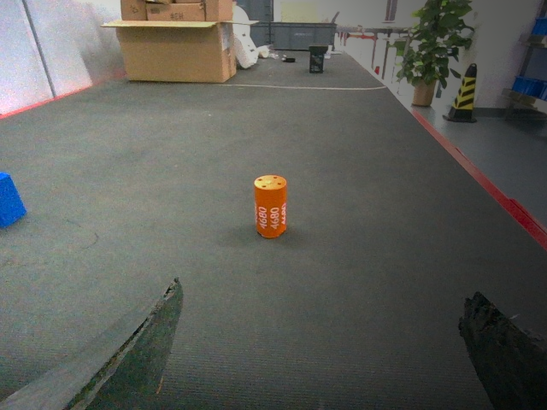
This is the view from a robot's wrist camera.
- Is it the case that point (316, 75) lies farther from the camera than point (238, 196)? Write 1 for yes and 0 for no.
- 1
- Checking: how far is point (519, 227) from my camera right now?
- ~0.531 m.
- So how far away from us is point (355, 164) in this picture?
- ~0.752 m.
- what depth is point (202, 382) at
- ~0.319 m.
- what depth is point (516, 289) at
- ~0.412 m.
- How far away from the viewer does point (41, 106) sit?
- ~1.168 m.
